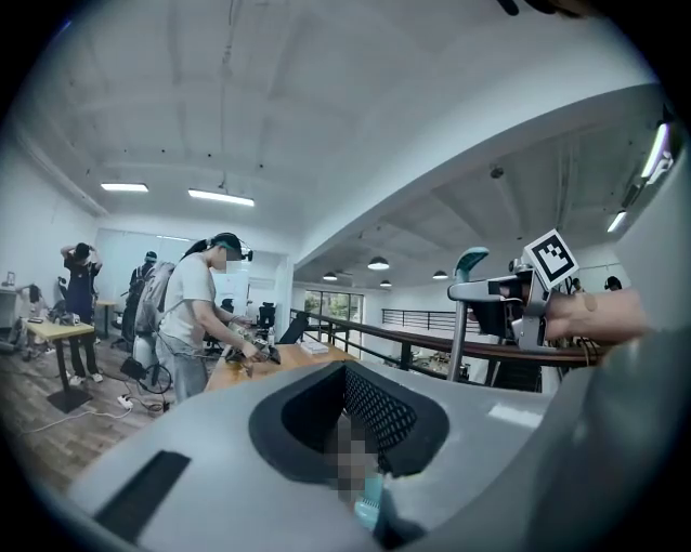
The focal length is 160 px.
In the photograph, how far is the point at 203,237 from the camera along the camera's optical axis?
9.887ft

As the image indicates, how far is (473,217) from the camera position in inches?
147.27

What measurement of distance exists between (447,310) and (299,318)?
6.181m

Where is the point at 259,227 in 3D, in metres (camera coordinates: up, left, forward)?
(1.194, 2.119, 3.687)

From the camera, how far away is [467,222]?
4.040 meters

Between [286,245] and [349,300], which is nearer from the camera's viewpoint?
[286,245]

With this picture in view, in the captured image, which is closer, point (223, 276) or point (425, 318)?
point (223, 276)

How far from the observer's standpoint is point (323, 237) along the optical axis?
2.660 m

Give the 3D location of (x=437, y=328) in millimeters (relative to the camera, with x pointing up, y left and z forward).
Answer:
(-2330, -4061, 6529)

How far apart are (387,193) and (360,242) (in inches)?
178.35

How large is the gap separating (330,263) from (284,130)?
5813mm

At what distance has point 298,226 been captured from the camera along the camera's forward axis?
4.164 metres

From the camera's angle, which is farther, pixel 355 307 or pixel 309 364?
pixel 355 307

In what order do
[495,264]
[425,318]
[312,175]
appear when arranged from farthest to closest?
1. [425,318]
2. [495,264]
3. [312,175]

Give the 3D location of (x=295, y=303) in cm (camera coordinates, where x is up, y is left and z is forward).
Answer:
(-123.1, 224.1, 705.1)

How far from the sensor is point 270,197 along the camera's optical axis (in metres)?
3.638

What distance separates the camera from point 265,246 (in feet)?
12.293

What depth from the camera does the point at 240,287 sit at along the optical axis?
336.7cm

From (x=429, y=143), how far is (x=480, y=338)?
6.635 meters

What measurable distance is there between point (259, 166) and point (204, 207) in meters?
1.744

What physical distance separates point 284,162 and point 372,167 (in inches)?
81.18

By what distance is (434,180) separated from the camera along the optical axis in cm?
108.5

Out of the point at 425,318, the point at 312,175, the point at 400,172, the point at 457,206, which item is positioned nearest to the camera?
the point at 400,172
